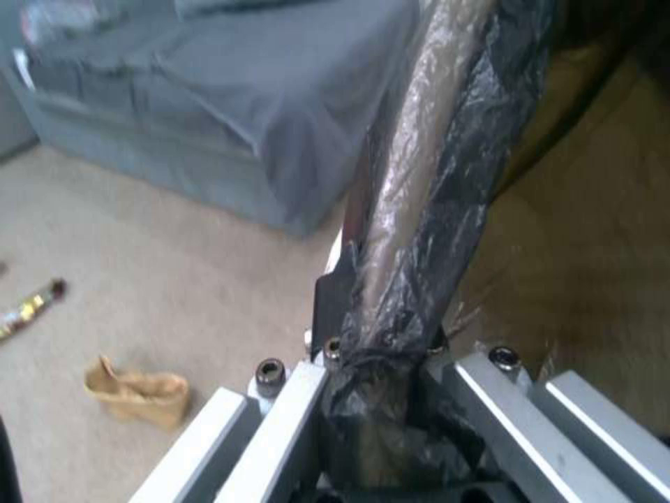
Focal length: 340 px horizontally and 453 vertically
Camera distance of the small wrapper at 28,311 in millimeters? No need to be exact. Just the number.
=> 820
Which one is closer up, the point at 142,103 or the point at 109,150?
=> point at 142,103
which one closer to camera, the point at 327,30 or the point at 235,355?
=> point at 235,355
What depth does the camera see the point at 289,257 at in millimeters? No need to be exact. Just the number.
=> 830
